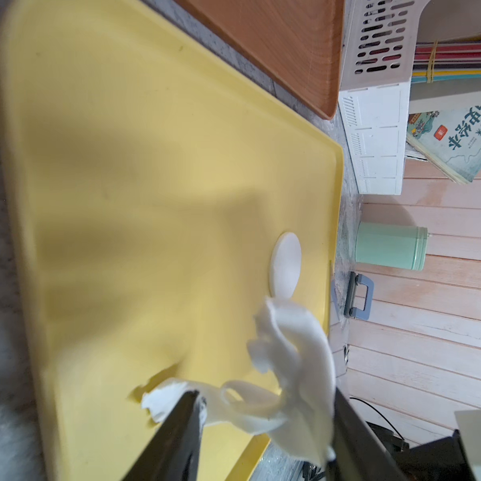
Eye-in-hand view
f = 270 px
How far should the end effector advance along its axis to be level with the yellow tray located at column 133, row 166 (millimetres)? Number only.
48
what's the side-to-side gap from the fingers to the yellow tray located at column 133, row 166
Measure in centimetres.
left: 5.1
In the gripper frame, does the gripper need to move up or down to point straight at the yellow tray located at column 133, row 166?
up
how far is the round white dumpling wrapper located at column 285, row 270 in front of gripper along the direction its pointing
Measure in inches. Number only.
6.1
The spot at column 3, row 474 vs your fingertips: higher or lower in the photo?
lower
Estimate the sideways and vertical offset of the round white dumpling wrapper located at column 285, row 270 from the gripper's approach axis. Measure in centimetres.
right: 2.3, then down: 4.7
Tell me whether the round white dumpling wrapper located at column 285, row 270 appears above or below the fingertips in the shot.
above
